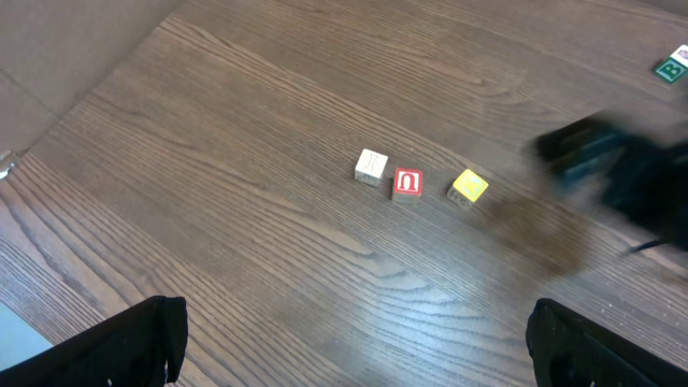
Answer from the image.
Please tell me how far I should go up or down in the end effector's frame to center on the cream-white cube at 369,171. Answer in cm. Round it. Down 8 centimetres
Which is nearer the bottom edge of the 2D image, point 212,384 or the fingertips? Point 212,384
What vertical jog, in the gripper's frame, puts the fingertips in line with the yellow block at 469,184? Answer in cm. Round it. Down 9 centimetres
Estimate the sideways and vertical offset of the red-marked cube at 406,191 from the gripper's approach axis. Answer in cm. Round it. Right 7 centimetres and down 10 centimetres
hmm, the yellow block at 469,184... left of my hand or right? Right
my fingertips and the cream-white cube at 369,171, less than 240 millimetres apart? No
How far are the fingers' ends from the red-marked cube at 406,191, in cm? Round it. Around 30 centimetres
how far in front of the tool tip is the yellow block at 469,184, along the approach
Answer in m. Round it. Around 0.28 metres
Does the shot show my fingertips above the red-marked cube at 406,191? No
